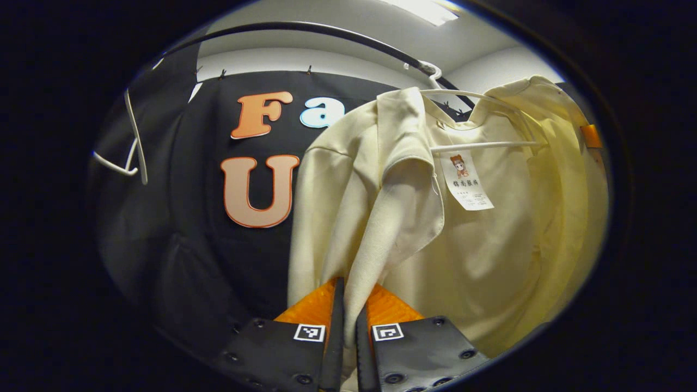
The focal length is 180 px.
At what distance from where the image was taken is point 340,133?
0.595 feet

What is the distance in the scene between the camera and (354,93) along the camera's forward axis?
0.816m

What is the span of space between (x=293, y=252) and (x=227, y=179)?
23.37 inches

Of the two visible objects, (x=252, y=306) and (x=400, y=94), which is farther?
(x=252, y=306)

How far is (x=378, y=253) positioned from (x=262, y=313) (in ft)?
2.505

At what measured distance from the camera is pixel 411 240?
0.127 meters

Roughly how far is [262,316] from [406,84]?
2.982 metres

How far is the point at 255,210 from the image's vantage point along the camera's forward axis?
572mm

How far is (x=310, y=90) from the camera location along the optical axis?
75.0cm

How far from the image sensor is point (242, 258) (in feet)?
1.791

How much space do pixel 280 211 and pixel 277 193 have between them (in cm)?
7.8

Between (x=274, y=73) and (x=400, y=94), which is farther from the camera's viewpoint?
(x=274, y=73)

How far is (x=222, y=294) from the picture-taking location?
1.639 ft

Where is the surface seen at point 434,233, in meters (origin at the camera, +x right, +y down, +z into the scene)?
(0.068, 0.032, 0.124)

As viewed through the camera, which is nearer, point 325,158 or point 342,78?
point 325,158

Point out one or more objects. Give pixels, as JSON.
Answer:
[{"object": "white hanger", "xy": [484, 145]}, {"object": "cream shirt", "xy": [490, 245]}, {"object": "black rail", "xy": [326, 31]}]

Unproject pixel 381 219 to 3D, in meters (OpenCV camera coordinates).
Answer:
(0.022, 0.016, 0.113)

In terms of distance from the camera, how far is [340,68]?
1525 millimetres
